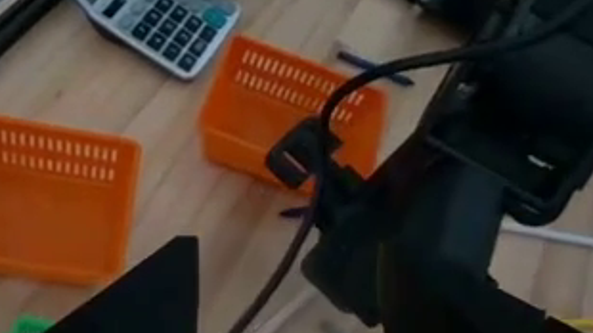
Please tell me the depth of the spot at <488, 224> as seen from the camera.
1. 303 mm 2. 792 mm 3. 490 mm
1

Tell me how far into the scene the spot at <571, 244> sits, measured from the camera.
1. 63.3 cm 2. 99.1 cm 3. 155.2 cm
1

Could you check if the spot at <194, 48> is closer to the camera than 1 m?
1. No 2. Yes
2

